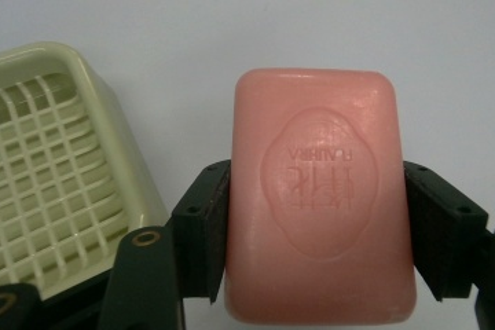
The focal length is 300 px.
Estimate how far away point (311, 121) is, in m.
0.076
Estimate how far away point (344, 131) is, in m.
0.076
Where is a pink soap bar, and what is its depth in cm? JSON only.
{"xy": [319, 268], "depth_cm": 6.8}
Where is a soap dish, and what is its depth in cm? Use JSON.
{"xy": [74, 195], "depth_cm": 13.5}
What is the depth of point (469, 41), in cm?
21.6
